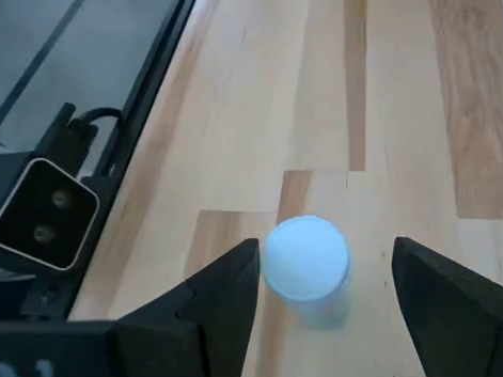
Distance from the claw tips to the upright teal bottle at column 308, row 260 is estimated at 0.8 centimeters.
